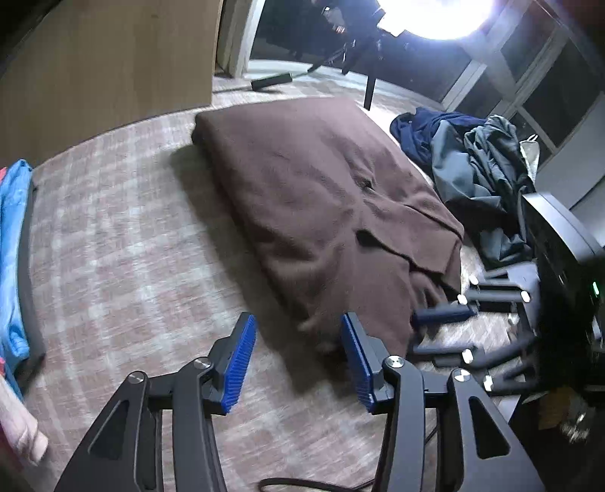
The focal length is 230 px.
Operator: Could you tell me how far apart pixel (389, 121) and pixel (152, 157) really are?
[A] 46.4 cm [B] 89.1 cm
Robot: [A]
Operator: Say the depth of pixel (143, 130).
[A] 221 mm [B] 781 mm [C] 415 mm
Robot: [A]
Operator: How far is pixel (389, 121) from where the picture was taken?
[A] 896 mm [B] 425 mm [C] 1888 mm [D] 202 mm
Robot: [B]
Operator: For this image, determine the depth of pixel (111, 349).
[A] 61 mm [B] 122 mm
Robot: [B]
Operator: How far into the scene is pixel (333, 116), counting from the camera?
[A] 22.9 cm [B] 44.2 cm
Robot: [A]
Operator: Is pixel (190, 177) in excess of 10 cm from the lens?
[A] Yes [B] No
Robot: [A]
